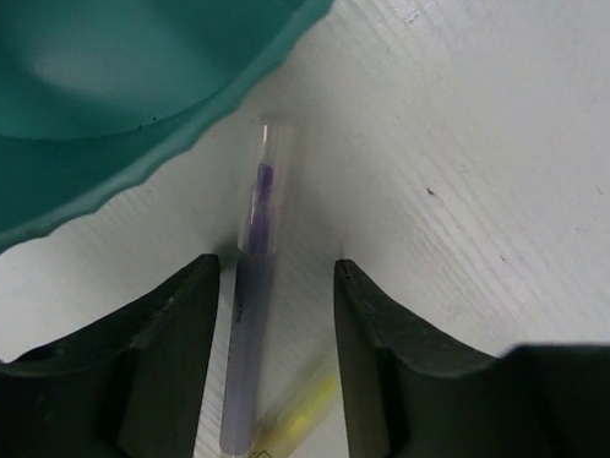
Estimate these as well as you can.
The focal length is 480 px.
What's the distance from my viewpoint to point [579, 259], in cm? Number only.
15.4
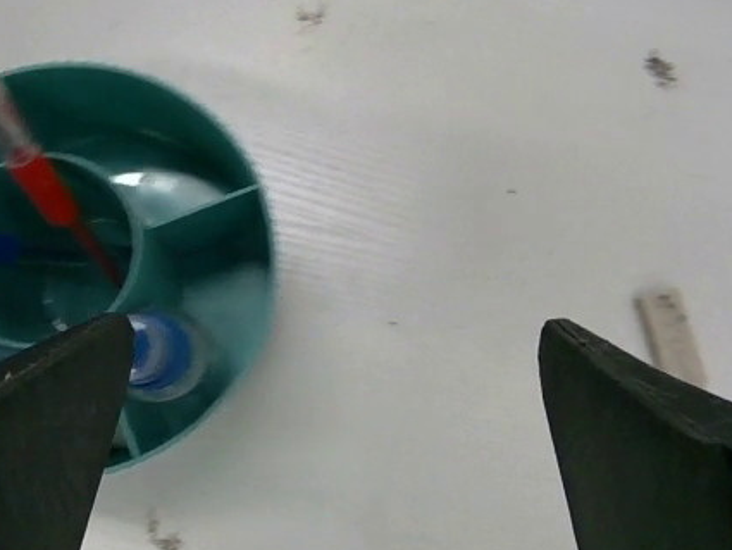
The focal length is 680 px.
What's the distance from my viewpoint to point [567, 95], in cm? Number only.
36.7
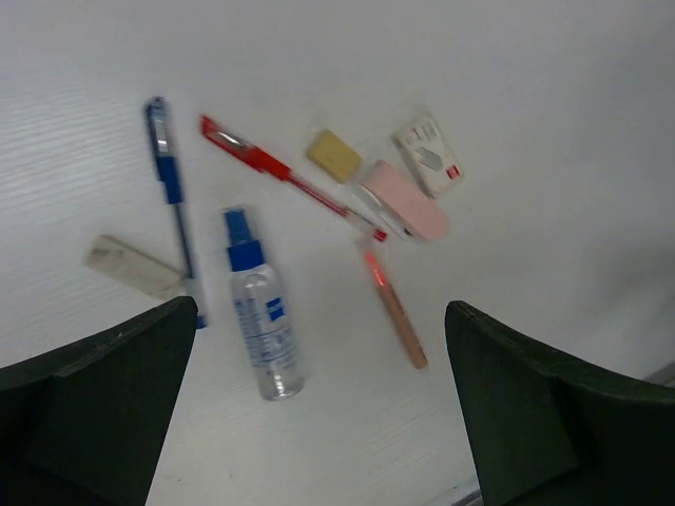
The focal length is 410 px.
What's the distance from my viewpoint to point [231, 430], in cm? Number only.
29.4
